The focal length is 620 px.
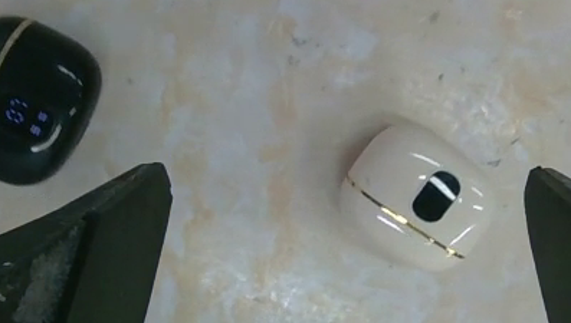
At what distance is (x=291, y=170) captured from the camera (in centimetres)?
23.6

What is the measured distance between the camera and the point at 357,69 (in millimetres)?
225

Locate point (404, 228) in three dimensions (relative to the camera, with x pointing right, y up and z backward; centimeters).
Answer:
(4.2, -2.3, -21.8)

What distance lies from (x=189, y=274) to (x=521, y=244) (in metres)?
0.131

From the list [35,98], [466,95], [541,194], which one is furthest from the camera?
[466,95]

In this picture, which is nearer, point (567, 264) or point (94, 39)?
point (567, 264)

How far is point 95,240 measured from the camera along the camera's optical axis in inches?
4.47

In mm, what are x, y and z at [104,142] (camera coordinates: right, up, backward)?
(-65, 7, -232)

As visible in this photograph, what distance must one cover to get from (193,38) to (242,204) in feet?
0.212

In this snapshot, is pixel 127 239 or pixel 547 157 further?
pixel 547 157

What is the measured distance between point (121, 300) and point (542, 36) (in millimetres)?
176

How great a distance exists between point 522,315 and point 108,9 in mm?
200

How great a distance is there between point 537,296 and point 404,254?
7.0 centimetres

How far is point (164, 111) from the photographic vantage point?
0.750ft

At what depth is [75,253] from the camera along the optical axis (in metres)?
0.106

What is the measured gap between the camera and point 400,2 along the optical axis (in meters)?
0.219

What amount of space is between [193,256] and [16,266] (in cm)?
15.4

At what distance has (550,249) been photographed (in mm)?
128

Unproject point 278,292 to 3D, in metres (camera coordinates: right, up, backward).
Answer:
(-0.002, -0.050, -0.249)

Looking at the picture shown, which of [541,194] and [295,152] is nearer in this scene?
[541,194]

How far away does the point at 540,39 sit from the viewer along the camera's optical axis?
0.223 metres

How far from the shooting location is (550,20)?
221mm

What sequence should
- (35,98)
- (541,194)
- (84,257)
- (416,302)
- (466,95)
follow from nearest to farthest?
(84,257), (541,194), (35,98), (466,95), (416,302)
